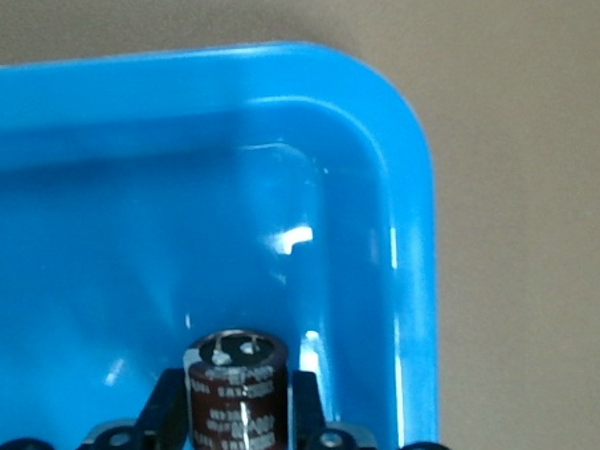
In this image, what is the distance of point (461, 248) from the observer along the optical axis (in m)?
0.17

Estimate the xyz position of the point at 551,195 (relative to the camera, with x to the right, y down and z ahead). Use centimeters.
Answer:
(8.1, -1.0, 17.0)

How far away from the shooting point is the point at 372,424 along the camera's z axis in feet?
0.51

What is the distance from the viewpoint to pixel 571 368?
0.608 feet

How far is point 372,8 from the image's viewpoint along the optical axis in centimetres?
14.9

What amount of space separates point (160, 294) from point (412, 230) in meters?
0.08

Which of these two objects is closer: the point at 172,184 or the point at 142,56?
the point at 142,56

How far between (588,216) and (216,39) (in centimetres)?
13.2

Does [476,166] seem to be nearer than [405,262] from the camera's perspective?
No

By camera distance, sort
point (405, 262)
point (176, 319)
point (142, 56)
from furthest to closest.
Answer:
1. point (176, 319)
2. point (405, 262)
3. point (142, 56)

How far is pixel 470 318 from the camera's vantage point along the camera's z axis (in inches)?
6.88

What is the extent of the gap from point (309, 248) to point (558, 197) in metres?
0.08

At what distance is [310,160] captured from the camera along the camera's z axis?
15.2 centimetres

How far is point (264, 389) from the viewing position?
136 mm

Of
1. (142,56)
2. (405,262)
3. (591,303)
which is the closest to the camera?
(142,56)

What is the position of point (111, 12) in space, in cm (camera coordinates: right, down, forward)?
(-5.2, -5.9, 13.8)

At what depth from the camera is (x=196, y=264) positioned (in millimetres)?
154

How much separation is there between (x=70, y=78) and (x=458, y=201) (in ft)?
0.39

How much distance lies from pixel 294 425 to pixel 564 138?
121 millimetres

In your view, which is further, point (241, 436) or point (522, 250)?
point (522, 250)

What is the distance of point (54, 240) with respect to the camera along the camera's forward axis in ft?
0.48

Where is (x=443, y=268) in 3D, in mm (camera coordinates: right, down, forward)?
(46, 14, 169)

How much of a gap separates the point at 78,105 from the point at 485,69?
117 millimetres
